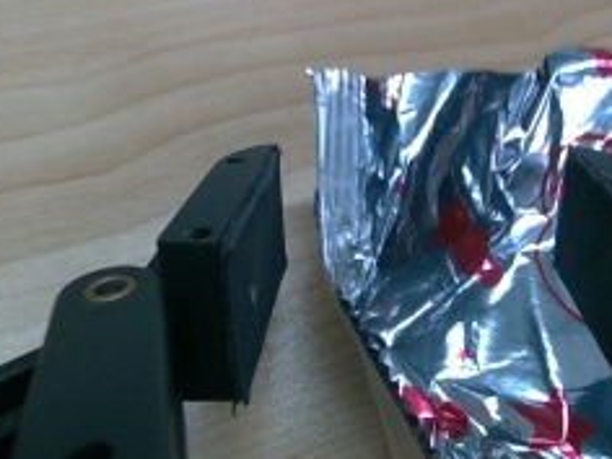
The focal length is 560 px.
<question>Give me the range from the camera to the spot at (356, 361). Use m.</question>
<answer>0.118m</answer>
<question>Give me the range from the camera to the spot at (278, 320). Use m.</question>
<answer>0.121m</answer>
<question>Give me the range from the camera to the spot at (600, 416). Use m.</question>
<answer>0.103m</answer>
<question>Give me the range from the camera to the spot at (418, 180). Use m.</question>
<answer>0.107m</answer>
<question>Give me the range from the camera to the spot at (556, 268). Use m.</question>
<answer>0.118m</answer>
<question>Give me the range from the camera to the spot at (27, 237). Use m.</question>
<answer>0.125m</answer>
